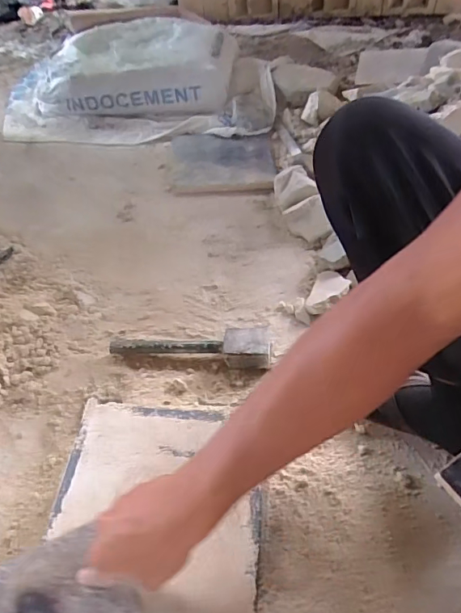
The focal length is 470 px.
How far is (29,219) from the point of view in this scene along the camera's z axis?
1008 mm

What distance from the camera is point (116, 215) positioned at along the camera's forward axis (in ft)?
3.333

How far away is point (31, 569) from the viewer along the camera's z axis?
1.553 feet

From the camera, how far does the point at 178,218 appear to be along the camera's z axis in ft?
3.305

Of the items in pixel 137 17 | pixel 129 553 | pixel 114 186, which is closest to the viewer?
pixel 129 553

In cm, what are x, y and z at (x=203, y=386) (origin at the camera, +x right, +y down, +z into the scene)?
(-4.2, 12.5, 73.5)

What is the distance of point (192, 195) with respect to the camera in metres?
1.051

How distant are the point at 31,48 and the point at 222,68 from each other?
0.792 metres

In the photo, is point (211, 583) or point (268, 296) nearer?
point (211, 583)

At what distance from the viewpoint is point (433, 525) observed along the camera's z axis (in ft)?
1.967

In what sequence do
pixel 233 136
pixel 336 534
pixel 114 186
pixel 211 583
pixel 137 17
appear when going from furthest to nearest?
pixel 137 17 > pixel 233 136 > pixel 114 186 > pixel 336 534 > pixel 211 583

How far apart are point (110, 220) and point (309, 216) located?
16.81 inches

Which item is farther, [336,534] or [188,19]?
[188,19]

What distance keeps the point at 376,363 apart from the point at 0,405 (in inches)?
24.69

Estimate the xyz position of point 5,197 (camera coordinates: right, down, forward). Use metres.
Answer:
(-0.519, -0.253, 1.077)

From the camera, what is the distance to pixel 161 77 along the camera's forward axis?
1.222 metres

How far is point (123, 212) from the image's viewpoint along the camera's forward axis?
1020mm

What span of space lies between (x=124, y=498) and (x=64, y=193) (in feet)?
2.753

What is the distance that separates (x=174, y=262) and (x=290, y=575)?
573 millimetres

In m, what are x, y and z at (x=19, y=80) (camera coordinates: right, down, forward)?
(-0.660, -0.710, 1.450)

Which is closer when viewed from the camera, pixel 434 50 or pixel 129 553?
pixel 129 553

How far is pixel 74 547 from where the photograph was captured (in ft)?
1.590

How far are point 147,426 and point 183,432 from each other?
0.044 meters
